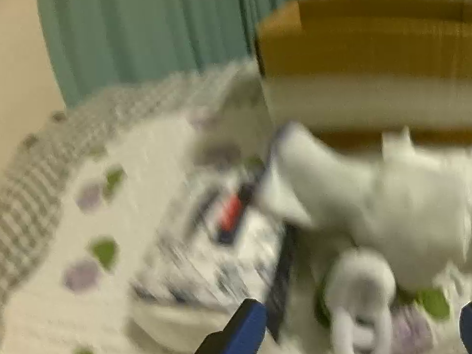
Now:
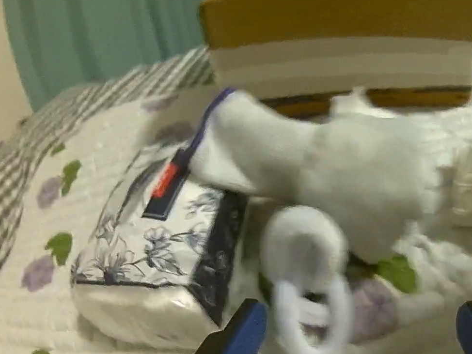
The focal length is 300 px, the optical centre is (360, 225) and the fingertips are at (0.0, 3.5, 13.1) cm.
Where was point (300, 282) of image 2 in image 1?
[354, 311]
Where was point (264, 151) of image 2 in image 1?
[326, 192]
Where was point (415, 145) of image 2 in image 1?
[459, 196]
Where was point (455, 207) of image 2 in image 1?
out of view
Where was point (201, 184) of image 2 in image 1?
[264, 216]
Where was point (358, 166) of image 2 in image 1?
[408, 211]
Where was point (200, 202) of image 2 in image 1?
[265, 233]
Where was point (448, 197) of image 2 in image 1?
out of view
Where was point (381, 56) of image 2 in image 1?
[425, 97]
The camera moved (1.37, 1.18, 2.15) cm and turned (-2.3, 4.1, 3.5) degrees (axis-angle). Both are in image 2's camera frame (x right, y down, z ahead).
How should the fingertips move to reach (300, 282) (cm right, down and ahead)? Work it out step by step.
In image 1: (354, 311)
Lens distortion: small
With the camera's turn undone = (354, 311) rotated by (2.3, -4.1, -3.5) degrees = (338, 299)
Parallax in x = 338 - 300 = 38 px
Pixels from centre = 338 - 360 = -22 px
Depth = (focal length * move right - pixels from centre * move ahead) / parallax = (300 * 1.37 - (-22) * 2.15) / 38 = (411 - (-47.3)) / 38 = 458.3 / 38 = 12.1 cm
Right of the camera = (x - centre x) * depth / focal length = (300 - 360) * 12.1 / 300 = -2.4 cm
Down from the camera = (y - centre y) * depth / focal length = (282 - 225) * 12.1 / 300 = 2.3 cm
From the fingertips = (right, down, depth) - fingertips = (-2.4, 2.3, 12.1) - (0.0, 3.5, 13.1) = (-2.4, -1.2, -1.0) cm
Between the fingers? maybe
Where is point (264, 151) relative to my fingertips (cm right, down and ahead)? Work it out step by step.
In image 1: (326, 192)
Lens distortion: too large to triangulate
Estimated depth ≈ 13.1 cm
Right of the camera ≈ -4.4 cm
Down from the camera ≈ -3.4 cm
From the fingertips = (right, down, depth) - fingertips = (-4.4, -3.4, 13.1) - (0.0, 3.5, 13.1) = (-4.4, -6.9, 0.0) cm
Between the fingers? no
